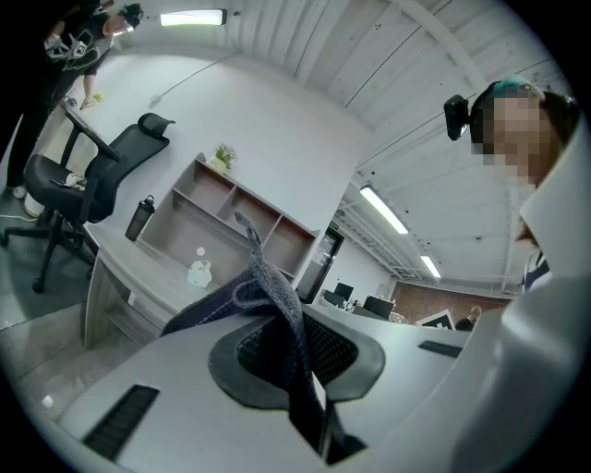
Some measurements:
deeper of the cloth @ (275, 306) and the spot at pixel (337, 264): spot at pixel (337, 264)
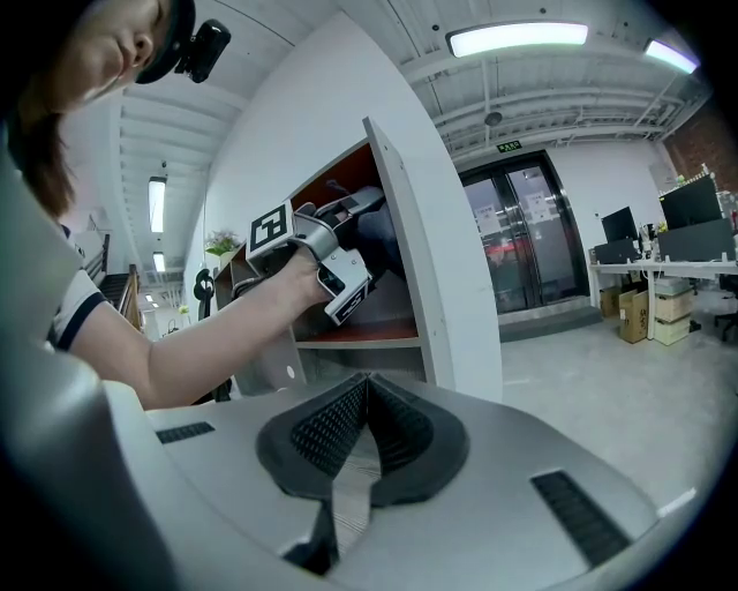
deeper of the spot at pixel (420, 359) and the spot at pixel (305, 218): spot at pixel (420, 359)
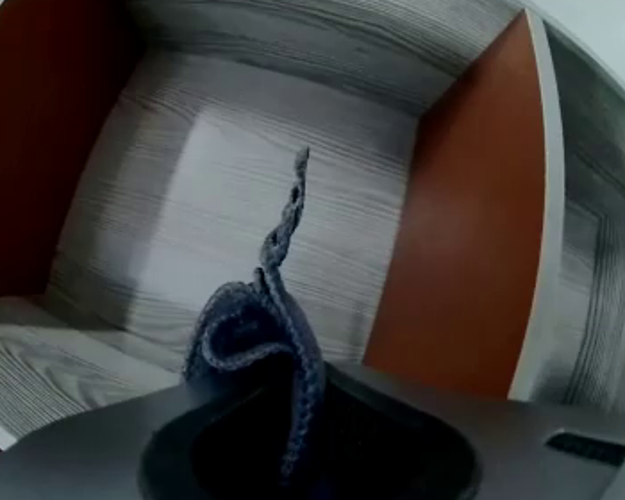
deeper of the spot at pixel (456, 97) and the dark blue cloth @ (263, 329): spot at pixel (456, 97)
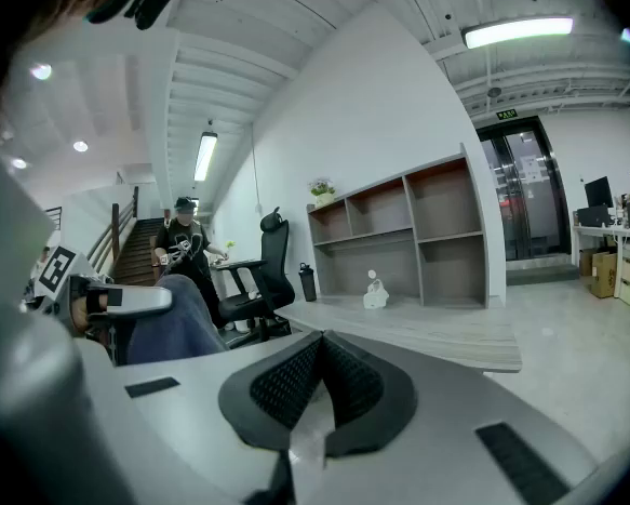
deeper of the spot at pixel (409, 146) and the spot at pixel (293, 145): spot at pixel (293, 145)
